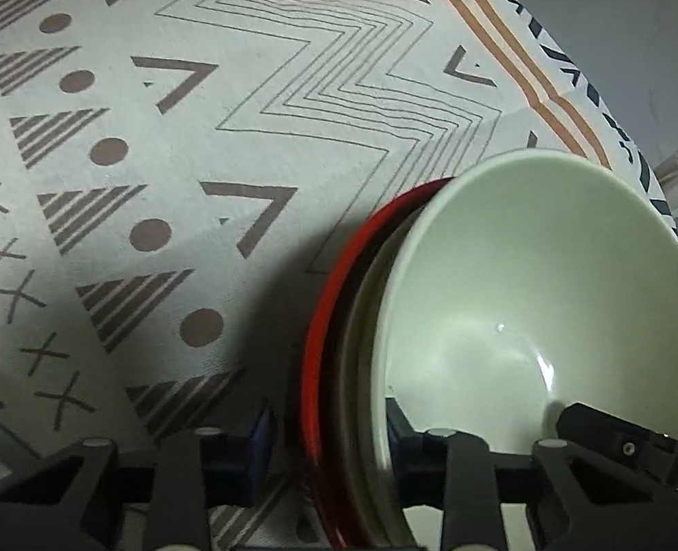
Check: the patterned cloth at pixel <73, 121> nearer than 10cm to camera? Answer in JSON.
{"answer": false}
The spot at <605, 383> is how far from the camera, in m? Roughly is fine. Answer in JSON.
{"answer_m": 0.19}
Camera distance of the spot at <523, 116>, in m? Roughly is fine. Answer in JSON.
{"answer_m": 0.34}
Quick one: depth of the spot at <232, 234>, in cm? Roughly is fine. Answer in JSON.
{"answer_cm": 22}
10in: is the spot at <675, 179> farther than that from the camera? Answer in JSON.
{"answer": true}
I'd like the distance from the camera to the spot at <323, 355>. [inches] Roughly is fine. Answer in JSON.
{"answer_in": 5}
